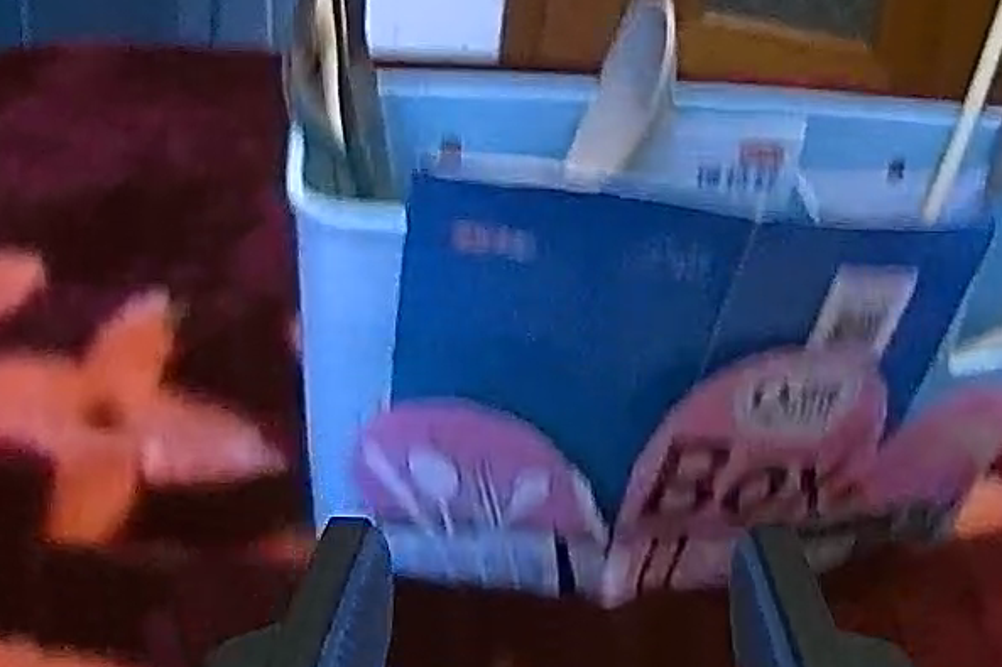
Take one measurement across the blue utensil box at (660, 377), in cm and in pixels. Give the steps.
Actual size ≈ 12.4 cm
Edge pixels: (647, 589), (678, 88)
Apparent size = √((678 − 647)² + (589 − 88)²) = 502 px
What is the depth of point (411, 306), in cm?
20.4
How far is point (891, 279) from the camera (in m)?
0.211
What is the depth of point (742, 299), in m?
0.206
